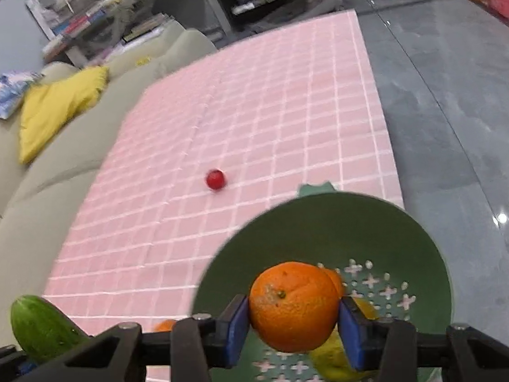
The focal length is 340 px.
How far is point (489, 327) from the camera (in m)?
0.596
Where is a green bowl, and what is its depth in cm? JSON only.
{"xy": [253, 253], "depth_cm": 30.2}
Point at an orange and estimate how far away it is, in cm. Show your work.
Pixel: (293, 305)
Edges: (284, 352), (302, 262)
Apparent size = sqrt((302 - 284)**2 + (352 - 262)**2) = 92 px
Actual size ~ 3.7 cm
Distance from the camera = focal length * actual size / apparent size = 340 * 3.7 / 92 = 13.7 cm
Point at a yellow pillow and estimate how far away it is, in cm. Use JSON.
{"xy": [56, 108], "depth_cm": 108.9}
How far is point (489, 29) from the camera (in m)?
1.276
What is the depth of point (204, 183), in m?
0.501
